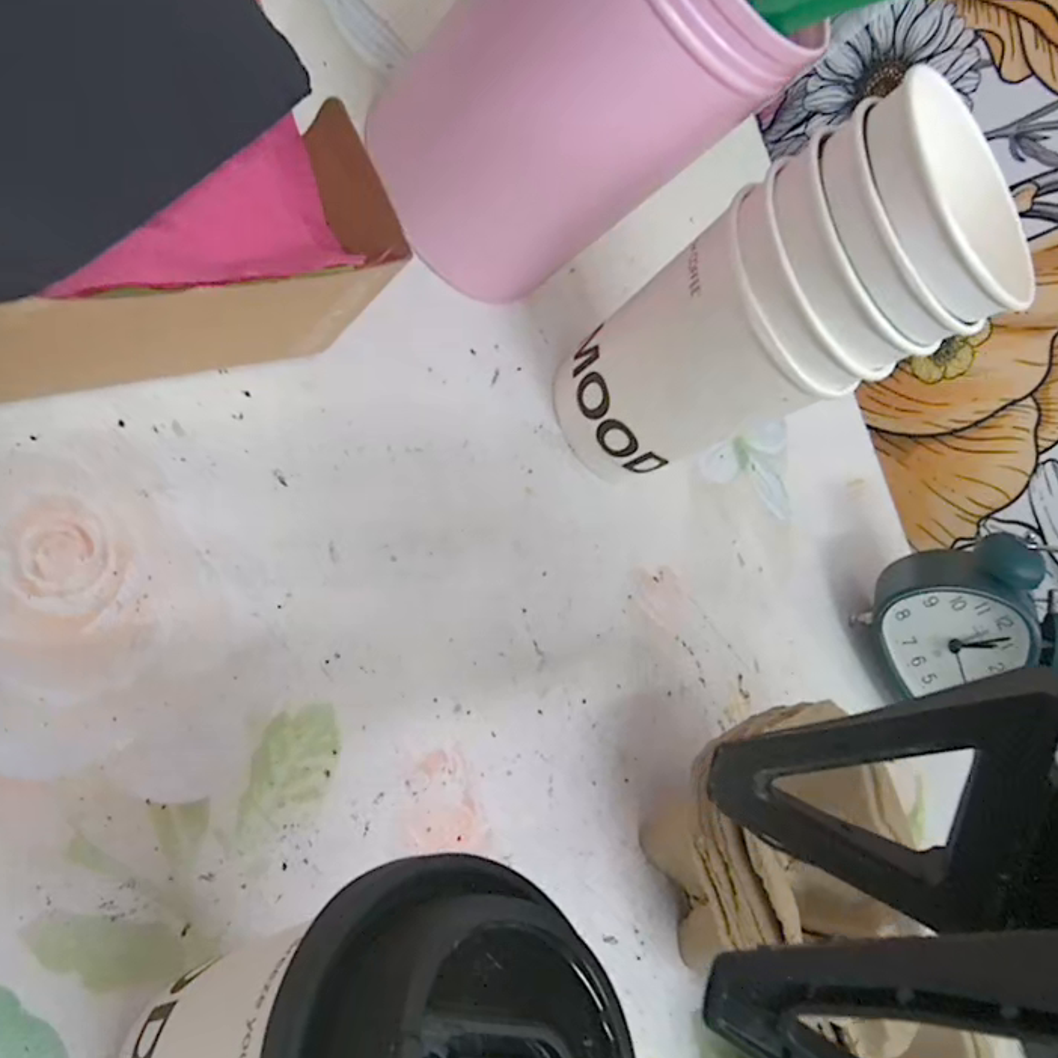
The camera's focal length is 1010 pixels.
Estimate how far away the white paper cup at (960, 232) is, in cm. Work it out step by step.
Real size ≈ 7.8 cm
Edge pixels: (899, 84), (993, 312)
Apparent size = √((993 − 899)² + (312 − 84)²) = 247 px
Depth = focal length × real size / apparent size = 1010 × 7.8 / 247 = 31.9 cm
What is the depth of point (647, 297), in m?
0.419
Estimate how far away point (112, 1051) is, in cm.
25.9
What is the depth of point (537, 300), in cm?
46.2
